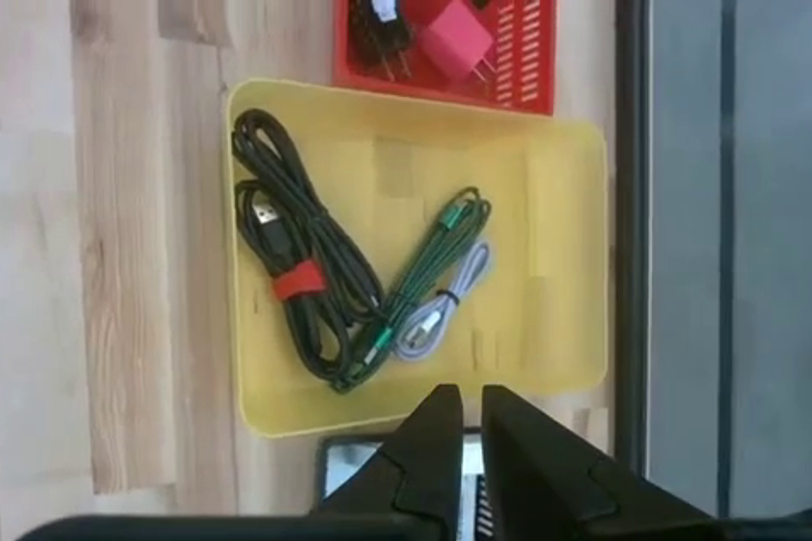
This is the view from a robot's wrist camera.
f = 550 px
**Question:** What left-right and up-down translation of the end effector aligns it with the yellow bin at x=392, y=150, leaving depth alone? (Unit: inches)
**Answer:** Left by 1.2 inches, then up by 1.0 inches.

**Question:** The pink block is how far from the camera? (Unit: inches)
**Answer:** Around 14.4 inches.

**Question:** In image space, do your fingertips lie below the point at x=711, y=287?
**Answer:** Yes.

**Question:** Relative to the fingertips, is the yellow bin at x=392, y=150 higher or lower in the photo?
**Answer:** Higher.

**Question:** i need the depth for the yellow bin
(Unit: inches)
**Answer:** Around 15.1 inches.

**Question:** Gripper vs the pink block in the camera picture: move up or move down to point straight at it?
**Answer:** Up.

